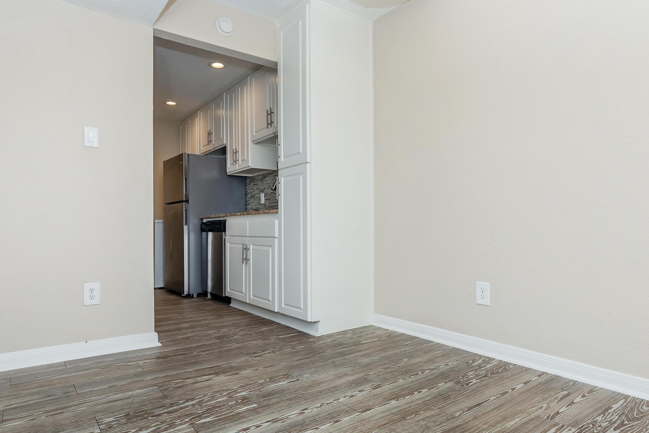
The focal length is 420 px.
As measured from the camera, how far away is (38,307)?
218 cm

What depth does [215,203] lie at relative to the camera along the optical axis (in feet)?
14.8

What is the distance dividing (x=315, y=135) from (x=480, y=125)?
39.8 inches

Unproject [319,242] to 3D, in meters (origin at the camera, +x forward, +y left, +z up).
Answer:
(2.79, 0.04, -0.17)

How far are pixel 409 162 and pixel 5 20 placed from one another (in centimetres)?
235

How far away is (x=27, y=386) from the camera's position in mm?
1846

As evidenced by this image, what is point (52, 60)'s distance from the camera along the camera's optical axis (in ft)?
7.45

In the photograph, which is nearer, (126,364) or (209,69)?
(126,364)

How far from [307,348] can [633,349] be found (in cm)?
158

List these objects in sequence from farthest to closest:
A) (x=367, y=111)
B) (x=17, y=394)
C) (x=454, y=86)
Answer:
(x=367, y=111)
(x=454, y=86)
(x=17, y=394)

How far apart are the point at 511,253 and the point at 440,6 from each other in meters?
1.55

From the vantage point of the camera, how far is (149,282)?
255 centimetres

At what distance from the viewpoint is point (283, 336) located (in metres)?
2.75

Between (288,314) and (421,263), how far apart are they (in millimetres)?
989

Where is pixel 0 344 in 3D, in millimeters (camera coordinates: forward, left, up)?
(2072, 1627, -642)

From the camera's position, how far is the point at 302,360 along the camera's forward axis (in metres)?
2.23

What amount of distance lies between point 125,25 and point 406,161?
6.22 feet

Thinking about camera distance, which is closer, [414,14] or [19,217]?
[19,217]

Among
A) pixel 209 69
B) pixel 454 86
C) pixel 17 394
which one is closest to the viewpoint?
pixel 17 394

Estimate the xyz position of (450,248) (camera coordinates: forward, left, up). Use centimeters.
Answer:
(253, -75, -20)

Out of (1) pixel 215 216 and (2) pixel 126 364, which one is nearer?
(2) pixel 126 364

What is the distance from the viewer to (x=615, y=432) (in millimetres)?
1447

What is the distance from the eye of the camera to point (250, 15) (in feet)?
10.0
